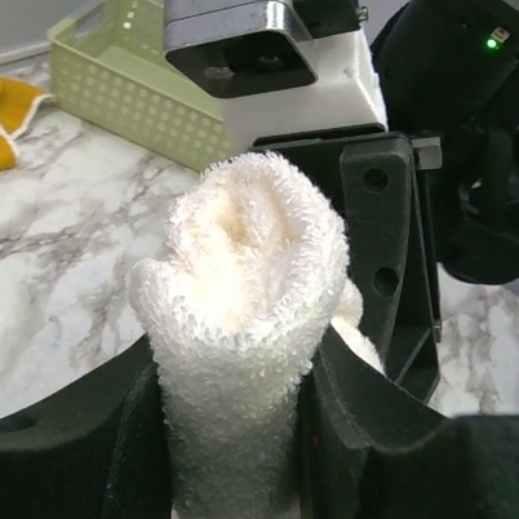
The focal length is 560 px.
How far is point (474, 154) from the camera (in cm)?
26.0
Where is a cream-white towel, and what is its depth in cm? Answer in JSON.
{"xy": [242, 293], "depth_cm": 10.7}
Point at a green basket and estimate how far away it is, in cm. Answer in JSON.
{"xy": [116, 85], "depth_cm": 60.6}
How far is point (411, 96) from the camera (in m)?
0.243
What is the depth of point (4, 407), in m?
0.390
